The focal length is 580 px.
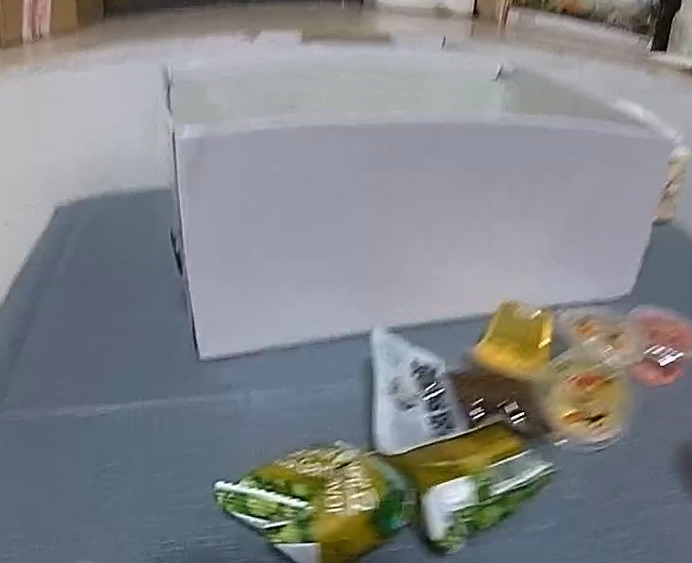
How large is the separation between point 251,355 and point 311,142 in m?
0.11

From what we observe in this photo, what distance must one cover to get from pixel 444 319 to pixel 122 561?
0.21 meters

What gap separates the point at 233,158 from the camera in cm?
24.2

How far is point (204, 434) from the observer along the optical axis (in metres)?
0.24

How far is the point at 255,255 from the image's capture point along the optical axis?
0.884 feet

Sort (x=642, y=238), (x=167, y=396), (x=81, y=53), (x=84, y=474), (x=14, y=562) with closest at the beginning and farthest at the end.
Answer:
(x=14, y=562) → (x=84, y=474) → (x=167, y=396) → (x=642, y=238) → (x=81, y=53)

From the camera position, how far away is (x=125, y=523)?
200 millimetres

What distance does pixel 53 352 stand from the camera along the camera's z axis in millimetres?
295

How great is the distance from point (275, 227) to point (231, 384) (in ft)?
0.26

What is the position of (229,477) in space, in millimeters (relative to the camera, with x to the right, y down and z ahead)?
(-48, 79, 224)

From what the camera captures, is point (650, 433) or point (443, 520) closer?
point (443, 520)

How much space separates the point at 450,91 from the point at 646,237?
211 mm

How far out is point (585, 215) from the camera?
31.8 cm

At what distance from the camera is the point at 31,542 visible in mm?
188

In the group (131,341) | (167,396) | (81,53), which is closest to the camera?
(167,396)

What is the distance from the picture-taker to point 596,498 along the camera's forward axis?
21.8 centimetres

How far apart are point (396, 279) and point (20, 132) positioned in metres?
0.42

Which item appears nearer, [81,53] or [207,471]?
[207,471]

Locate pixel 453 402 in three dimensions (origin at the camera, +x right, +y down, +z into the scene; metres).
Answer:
(0.047, 0.052, 0.244)

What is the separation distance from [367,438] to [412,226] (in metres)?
0.11

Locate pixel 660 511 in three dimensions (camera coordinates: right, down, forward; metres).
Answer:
(0.139, 0.095, 0.212)

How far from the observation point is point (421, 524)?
0.21 meters

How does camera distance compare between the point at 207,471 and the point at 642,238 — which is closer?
the point at 207,471
